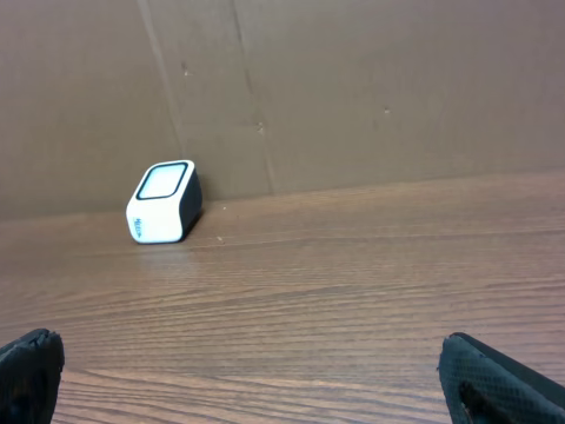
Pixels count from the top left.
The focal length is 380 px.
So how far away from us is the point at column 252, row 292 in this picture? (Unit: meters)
0.424 m
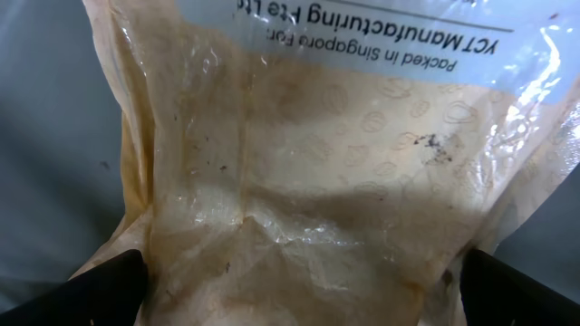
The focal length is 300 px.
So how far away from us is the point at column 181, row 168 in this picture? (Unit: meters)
0.092 m
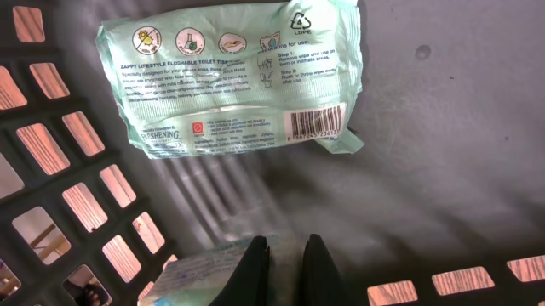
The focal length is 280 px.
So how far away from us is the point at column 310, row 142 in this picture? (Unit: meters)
0.161 m
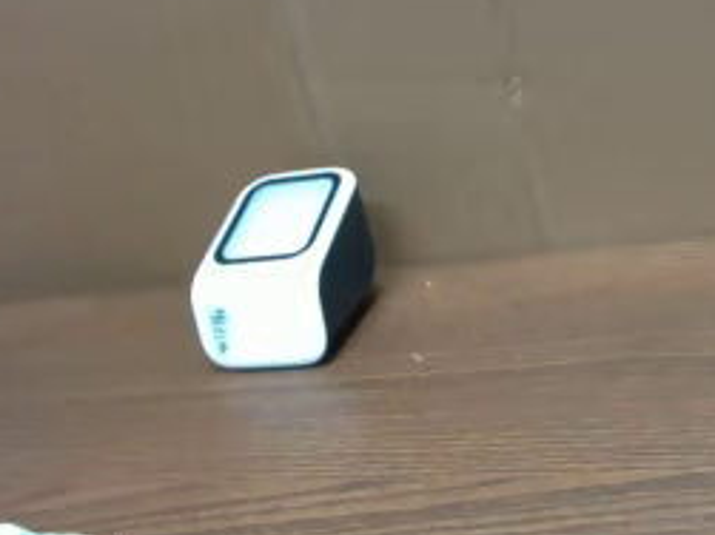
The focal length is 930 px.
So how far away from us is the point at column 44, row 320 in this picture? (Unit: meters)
0.801 m
